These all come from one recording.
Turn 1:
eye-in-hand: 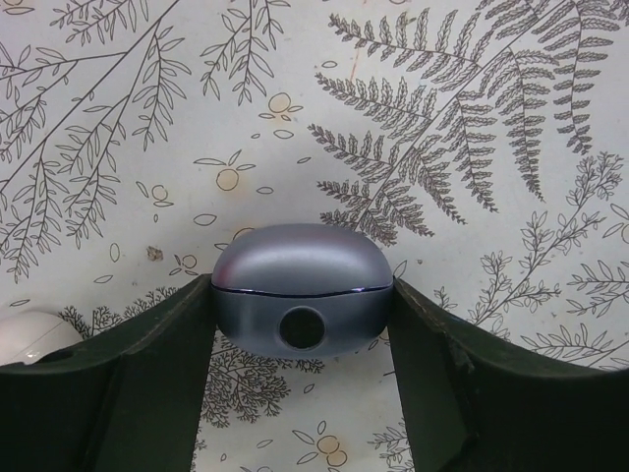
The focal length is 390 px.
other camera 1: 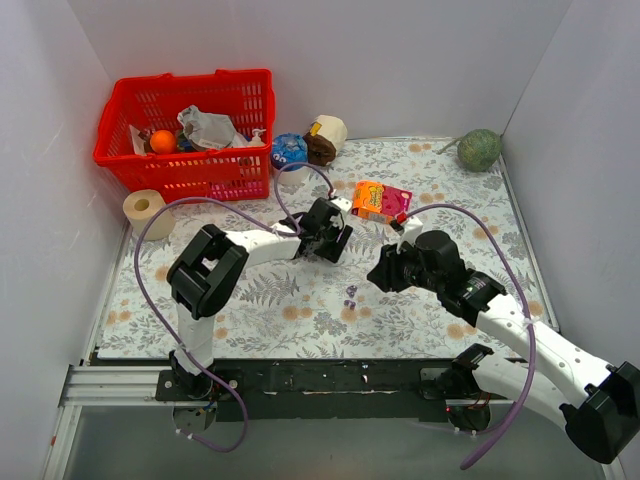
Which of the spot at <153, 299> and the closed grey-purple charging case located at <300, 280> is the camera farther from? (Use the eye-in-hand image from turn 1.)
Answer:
The spot at <153, 299> is more distant.
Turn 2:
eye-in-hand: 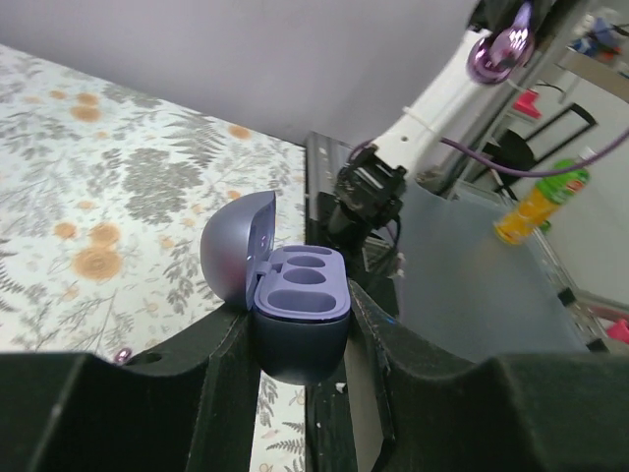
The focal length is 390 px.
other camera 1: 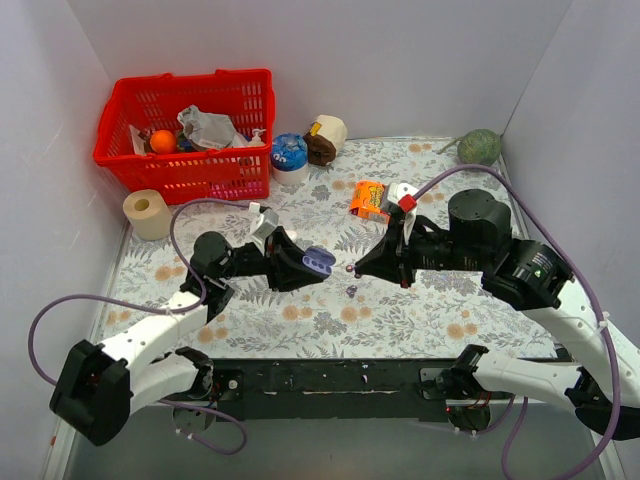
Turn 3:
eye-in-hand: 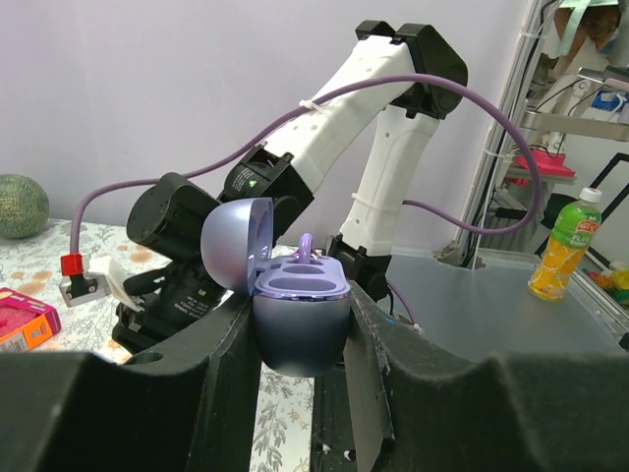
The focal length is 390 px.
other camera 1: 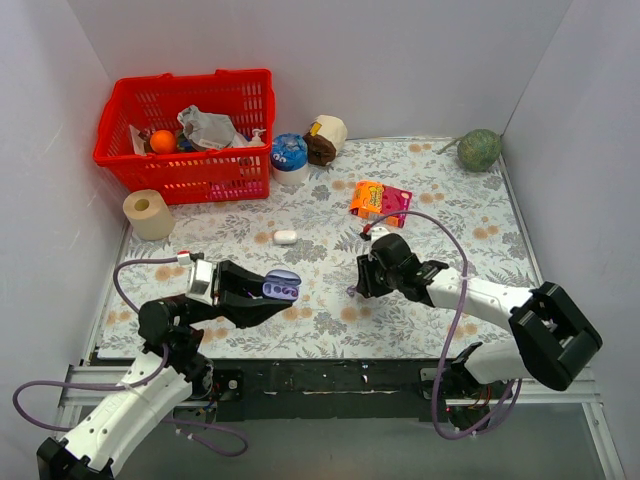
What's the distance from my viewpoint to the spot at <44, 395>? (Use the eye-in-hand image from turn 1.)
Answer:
Roughly 5.0 cm from the viewpoint.
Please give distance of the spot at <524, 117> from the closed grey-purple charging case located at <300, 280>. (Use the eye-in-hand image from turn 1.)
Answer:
Somewhere around 10.1 cm.
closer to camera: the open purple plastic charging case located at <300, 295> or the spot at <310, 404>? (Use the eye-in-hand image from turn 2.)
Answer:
That would be the open purple plastic charging case located at <300, 295>.
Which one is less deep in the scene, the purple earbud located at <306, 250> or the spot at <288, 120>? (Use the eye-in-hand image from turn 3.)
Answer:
The nearer one is the purple earbud located at <306, 250>.
